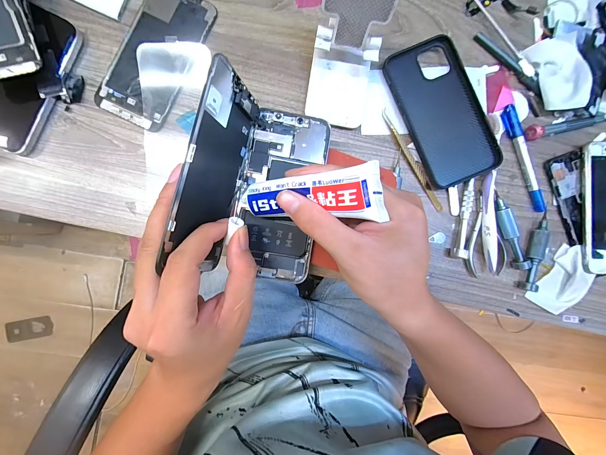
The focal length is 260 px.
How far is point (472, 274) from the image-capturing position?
0.306 m

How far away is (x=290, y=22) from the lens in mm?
302

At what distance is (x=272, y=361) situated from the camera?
0.373 meters

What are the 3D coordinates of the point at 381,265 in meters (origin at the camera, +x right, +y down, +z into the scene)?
(0.055, 0.027, 0.185)

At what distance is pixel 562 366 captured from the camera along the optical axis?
111.7 centimetres

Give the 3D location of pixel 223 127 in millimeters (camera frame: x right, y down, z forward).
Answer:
(-61, -77, 201)

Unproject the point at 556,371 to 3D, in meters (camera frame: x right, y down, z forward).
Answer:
(1.103, 0.628, 1.134)

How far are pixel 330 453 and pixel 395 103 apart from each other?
35.9 centimetres

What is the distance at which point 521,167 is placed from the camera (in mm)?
314

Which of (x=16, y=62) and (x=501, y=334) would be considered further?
(x=501, y=334)

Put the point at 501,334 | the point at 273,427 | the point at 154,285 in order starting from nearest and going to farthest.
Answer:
1. the point at 154,285
2. the point at 273,427
3. the point at 501,334

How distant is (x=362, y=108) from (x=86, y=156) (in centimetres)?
30.6

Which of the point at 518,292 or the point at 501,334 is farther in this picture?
the point at 501,334

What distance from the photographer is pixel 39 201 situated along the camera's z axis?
27.3 centimetres

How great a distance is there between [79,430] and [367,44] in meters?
0.561

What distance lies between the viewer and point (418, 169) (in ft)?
0.996

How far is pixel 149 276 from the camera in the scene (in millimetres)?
169

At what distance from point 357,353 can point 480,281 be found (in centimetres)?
22.4

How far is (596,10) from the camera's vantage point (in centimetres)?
31.5

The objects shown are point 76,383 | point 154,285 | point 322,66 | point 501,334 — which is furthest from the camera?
point 501,334

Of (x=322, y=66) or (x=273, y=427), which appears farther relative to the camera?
(x=322, y=66)

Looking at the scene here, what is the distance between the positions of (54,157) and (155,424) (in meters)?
0.285

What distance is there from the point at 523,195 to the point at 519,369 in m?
1.300
